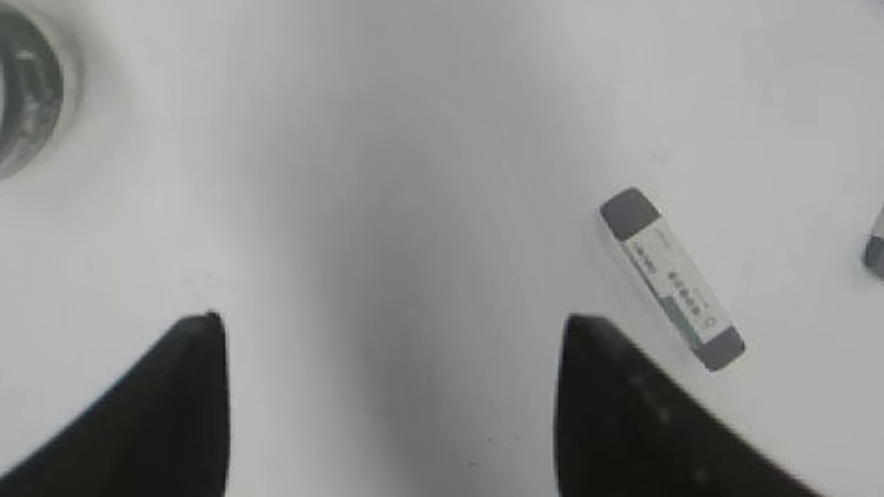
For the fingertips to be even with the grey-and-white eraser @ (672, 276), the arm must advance 17.6 cm.
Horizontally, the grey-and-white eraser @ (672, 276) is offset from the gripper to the right.
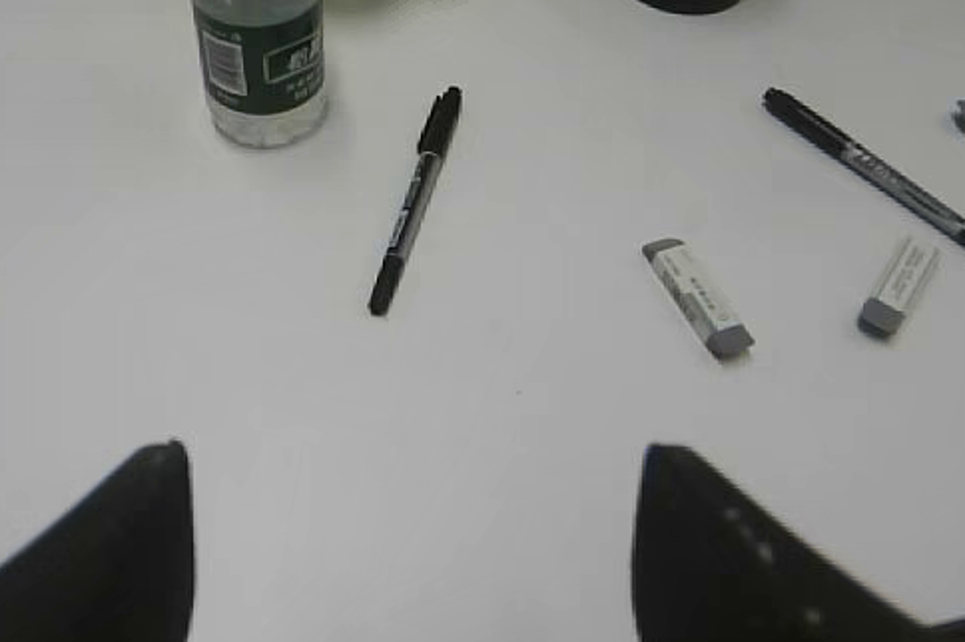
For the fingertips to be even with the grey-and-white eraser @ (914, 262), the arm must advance 30.4 cm.
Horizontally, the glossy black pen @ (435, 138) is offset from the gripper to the right.
